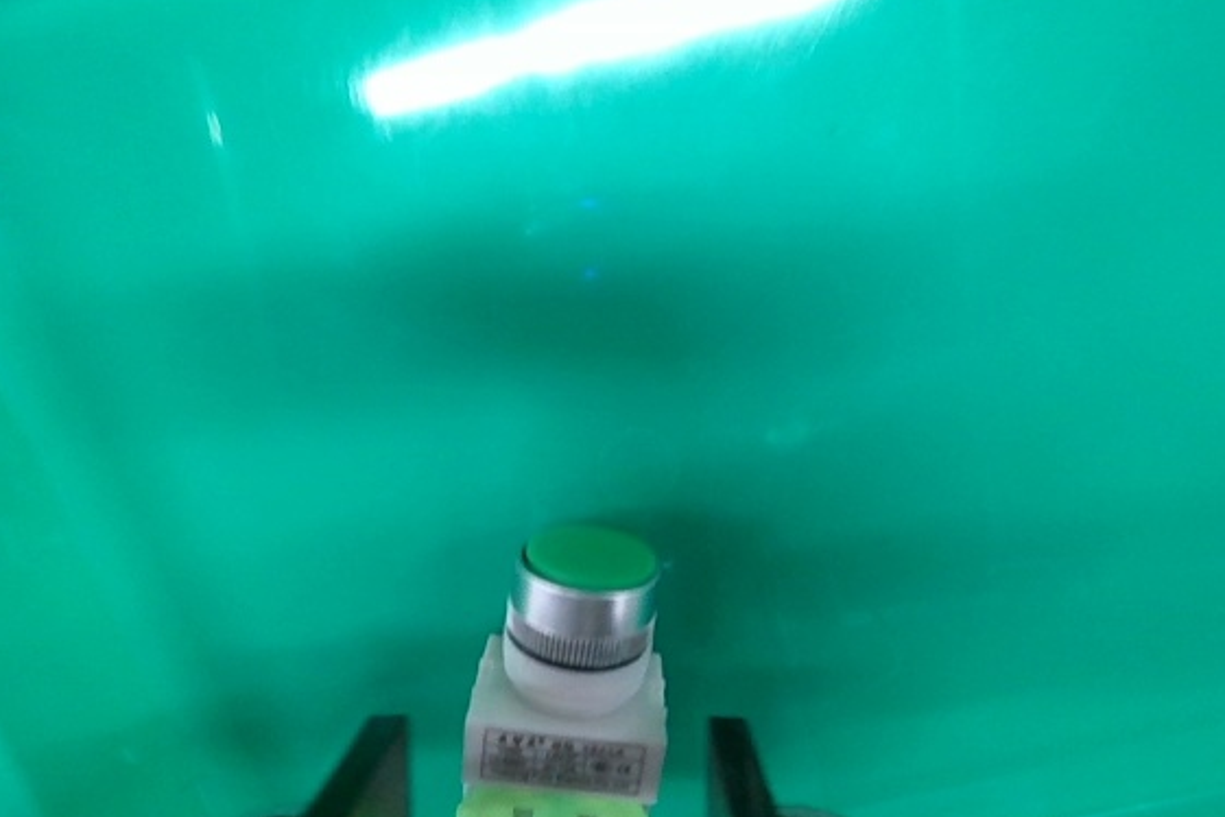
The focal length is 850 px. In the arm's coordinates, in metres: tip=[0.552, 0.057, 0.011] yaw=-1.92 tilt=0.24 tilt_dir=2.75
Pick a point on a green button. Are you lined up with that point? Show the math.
Green button: pixel (584, 676)
Where the gripper would land: (556, 760)
Offset right in the picture ≈ 0.006 m
Offset up in the picture ≈ 0.027 m
Picture right, in the arm's axes = (cos(yaw), sin(yaw)) = (cos(-1.92), sin(-1.92)) = (-0.342, -0.940)
Picture up, in the arm's axes = (-sin(yaw), cos(yaw)) = (0.940, -0.342)
Move = offset right × picture right + offset up × picture up = 0.006 × (-0.342, -0.940) + 0.027 × (0.940, -0.342) = (0.023, -0.015) m
New position = tip + move = (0.552, 0.057) + (0.023, -0.015) = (0.575, 0.042) m
Distance to move = √(0.023² + (-0.015)²) = 0.027 m
Lined up (within 0.02 m)? 0.027 ≥ 0.02, so no
